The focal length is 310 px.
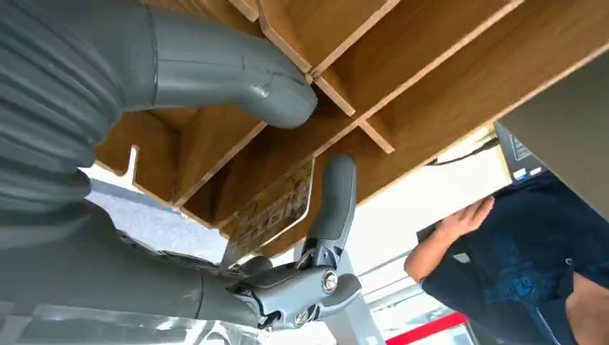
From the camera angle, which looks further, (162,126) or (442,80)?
(162,126)

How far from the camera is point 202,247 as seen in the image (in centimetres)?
209.6

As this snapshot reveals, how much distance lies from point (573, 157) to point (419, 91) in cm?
17.3

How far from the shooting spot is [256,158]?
0.18 m

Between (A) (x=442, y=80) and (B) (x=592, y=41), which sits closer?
(B) (x=592, y=41)

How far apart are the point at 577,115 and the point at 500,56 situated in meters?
0.17

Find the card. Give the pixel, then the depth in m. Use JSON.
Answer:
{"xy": [271, 209], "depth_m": 0.151}

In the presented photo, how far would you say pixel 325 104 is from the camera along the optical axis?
15.6 centimetres

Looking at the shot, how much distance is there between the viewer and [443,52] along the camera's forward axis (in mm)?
120

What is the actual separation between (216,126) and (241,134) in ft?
0.10

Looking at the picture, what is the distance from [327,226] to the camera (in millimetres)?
136

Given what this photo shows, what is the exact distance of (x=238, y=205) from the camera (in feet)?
0.56

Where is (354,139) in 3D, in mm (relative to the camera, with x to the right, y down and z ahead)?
(27, -20, 173)

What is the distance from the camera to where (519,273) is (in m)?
0.68

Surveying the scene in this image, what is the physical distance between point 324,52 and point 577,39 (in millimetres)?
95

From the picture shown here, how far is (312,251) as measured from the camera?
131 millimetres

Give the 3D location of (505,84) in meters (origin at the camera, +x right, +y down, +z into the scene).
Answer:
(0.083, -0.038, 0.128)

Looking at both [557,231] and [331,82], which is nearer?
[331,82]
